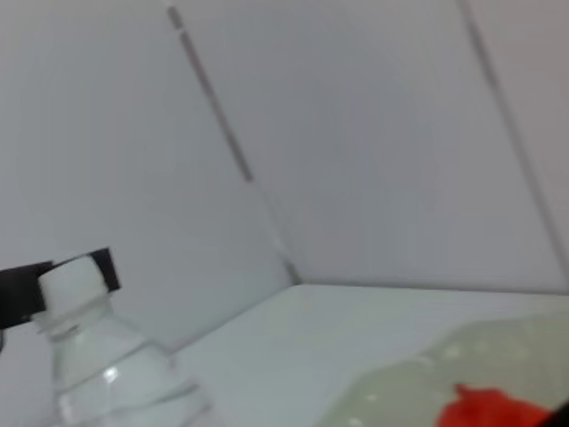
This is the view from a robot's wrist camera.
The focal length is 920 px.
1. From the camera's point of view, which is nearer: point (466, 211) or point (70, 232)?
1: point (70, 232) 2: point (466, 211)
2
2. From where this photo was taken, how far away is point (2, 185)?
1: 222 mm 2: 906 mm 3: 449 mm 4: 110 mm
2
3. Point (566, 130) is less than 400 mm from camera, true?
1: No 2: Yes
1
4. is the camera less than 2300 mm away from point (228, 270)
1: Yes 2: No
1
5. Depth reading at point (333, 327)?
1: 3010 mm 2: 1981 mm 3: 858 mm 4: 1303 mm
3
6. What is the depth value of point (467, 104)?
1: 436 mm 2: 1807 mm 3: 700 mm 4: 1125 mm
3
